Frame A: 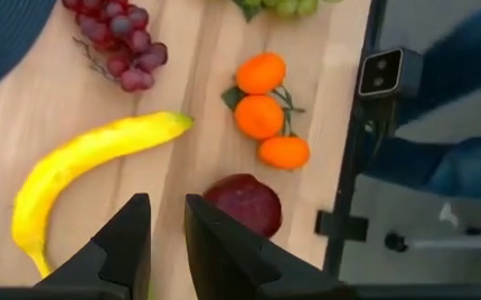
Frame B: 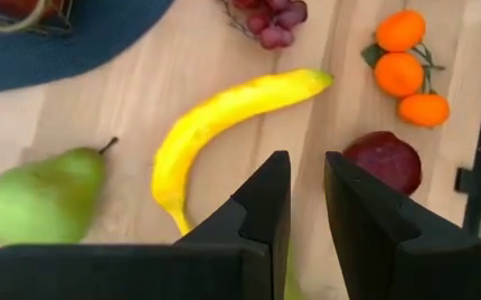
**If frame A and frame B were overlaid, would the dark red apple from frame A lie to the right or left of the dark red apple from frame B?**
left

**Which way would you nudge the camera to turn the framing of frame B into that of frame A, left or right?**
right

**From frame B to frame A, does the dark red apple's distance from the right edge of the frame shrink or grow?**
grow

